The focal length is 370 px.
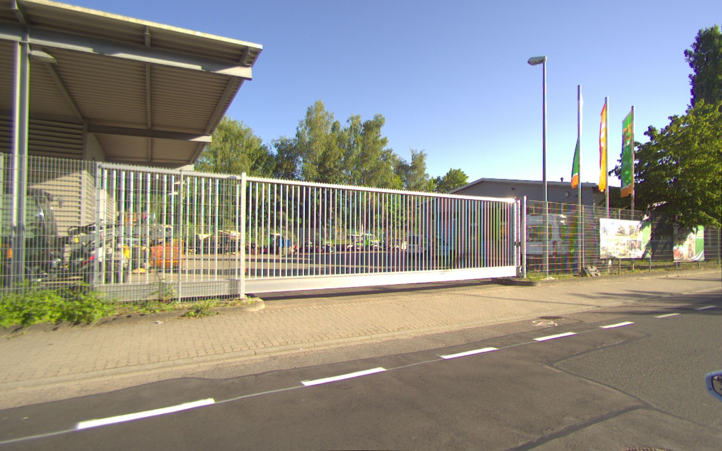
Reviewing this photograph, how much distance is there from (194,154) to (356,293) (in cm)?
1691

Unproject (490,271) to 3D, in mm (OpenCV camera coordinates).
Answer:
(3930, 1280, 11483)

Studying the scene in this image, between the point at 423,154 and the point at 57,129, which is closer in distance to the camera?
the point at 57,129

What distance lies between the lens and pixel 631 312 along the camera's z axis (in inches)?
296

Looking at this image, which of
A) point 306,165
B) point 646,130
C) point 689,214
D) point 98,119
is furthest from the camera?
point 306,165

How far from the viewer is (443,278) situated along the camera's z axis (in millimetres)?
12290

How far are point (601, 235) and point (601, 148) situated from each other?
3569 millimetres

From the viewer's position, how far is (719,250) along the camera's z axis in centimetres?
2308

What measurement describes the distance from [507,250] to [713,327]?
239 inches

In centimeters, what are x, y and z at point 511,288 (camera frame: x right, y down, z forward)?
(402, 159, 1008)

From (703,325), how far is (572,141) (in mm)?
10862

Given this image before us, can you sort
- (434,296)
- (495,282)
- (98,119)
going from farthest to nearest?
1. (98,119)
2. (495,282)
3. (434,296)

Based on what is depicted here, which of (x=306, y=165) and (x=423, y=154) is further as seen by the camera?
(x=423, y=154)

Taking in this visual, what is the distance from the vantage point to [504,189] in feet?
88.9

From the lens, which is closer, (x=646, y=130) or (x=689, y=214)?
(x=646, y=130)

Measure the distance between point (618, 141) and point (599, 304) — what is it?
39.6 feet

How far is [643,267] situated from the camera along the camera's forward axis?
1511 cm

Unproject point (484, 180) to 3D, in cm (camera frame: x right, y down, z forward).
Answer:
(938, -360, 2887)

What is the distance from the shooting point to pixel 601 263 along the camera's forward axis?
1451 cm

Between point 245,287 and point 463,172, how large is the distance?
228ft

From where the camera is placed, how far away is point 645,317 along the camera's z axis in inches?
276

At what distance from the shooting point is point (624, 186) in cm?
1684

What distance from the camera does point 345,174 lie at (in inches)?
2061
